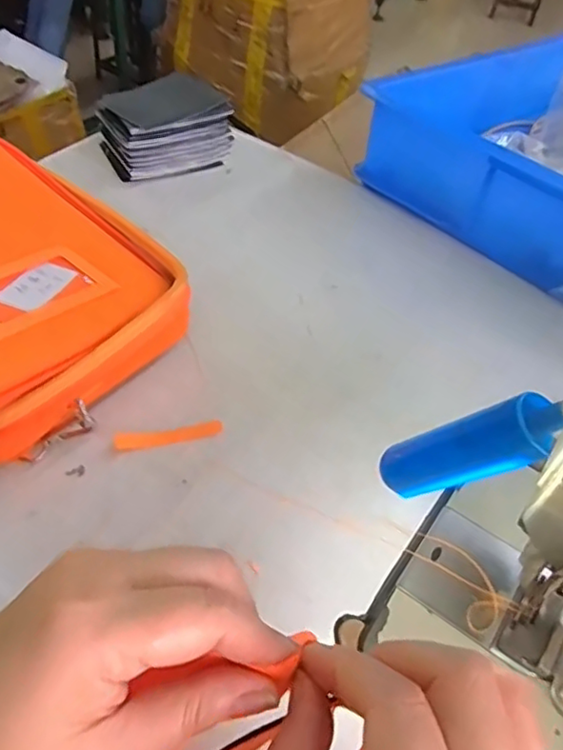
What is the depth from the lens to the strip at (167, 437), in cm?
39.8
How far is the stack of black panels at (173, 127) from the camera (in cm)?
61.5
